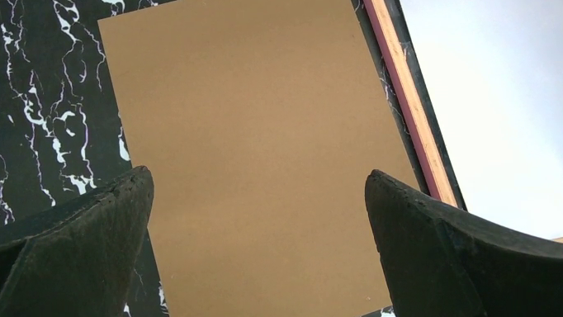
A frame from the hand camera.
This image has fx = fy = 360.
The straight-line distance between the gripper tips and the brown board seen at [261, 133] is twenty-six centimetres.
